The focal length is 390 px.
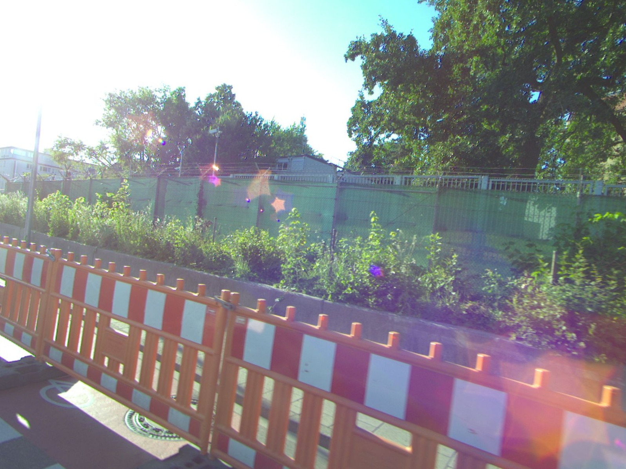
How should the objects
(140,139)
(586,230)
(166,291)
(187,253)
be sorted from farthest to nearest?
(140,139)
(187,253)
(166,291)
(586,230)

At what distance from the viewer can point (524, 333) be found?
3880 millimetres

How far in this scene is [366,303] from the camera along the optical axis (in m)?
5.16

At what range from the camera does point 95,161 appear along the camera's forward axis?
51.3 m

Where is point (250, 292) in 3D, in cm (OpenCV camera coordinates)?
(-98, 89, 604)

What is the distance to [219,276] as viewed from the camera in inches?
266

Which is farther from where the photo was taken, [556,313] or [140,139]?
[140,139]

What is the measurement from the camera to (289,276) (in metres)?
6.09

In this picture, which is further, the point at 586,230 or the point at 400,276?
the point at 586,230

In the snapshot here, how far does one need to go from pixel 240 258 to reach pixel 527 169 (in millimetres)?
5164

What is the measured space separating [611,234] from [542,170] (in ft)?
4.70

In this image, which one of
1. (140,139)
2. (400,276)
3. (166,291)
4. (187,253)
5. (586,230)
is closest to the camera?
(400,276)

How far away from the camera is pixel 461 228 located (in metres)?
7.60

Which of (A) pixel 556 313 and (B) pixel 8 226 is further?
(B) pixel 8 226

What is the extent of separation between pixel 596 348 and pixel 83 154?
60211 millimetres

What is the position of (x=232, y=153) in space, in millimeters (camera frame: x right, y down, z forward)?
(-7774, -7519, 37349)

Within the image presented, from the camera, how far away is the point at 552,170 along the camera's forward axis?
657 cm

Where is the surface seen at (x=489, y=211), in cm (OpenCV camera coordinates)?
(333, -41, 732)

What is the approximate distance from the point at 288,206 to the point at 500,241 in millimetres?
5117

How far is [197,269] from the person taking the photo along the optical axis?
7.16 metres

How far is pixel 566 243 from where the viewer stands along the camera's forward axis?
651 centimetres

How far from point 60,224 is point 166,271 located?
6403mm

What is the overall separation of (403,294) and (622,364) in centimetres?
233
